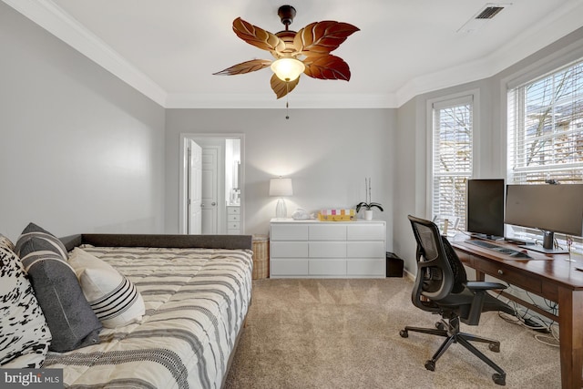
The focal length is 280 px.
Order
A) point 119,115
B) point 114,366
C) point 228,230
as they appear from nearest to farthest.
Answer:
point 114,366
point 119,115
point 228,230

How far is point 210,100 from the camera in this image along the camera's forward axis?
410 centimetres

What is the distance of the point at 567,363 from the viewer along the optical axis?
4.67ft

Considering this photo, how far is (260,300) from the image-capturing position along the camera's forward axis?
297cm

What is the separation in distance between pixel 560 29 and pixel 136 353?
3.52 metres

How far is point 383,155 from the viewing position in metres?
4.12

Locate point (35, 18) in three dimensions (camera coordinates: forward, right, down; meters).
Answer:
(2.04, -1.89, -1.30)

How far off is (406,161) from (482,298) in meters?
2.36

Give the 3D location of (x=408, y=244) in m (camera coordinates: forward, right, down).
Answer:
(3.76, 1.60, 0.68)

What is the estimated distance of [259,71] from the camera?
10.7 feet

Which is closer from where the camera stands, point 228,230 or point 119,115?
point 119,115

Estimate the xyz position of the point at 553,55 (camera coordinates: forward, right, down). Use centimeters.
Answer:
(229, 218, -116)

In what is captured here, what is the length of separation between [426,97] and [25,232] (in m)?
3.98

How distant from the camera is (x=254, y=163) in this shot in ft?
13.6

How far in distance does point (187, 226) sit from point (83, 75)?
2.40 metres

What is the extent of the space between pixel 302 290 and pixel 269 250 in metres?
0.76

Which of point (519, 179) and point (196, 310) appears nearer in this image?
point (196, 310)

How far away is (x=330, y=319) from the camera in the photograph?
253 centimetres

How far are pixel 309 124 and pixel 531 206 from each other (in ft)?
9.16

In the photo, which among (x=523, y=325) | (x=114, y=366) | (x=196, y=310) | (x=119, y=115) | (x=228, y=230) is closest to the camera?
(x=114, y=366)

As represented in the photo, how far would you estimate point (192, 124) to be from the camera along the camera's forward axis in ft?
13.6

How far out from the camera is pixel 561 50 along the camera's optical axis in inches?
87.6
